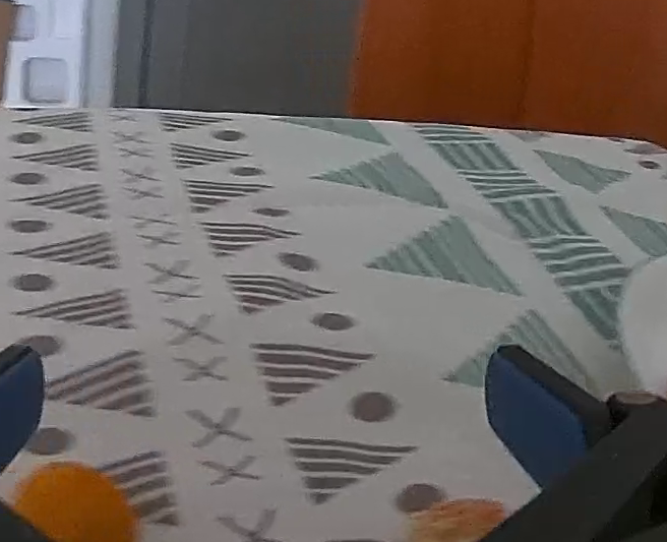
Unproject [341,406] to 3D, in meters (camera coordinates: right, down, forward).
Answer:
(0.003, 0.054, 0.300)

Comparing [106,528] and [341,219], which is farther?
[341,219]

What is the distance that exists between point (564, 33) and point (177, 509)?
29.88 inches

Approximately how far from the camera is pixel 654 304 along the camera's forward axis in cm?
34.7

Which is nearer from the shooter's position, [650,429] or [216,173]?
[650,429]

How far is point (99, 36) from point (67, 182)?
4.388 feet

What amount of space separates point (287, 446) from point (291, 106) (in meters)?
1.600

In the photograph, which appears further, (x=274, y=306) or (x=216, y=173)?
(x=216, y=173)

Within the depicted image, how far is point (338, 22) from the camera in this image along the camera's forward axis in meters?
1.718

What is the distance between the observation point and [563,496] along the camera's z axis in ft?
0.255

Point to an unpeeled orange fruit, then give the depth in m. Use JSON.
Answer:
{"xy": [78, 515], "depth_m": 0.198}

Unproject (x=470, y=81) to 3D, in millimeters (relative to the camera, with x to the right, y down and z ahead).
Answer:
(148, -199, 784)

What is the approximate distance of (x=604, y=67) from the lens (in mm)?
842

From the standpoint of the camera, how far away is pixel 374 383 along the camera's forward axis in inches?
12.28

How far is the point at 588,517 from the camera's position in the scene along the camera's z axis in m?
0.074

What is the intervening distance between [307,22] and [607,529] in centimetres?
173.4

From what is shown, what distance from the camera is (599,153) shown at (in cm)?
56.9

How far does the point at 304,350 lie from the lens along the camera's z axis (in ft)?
1.044
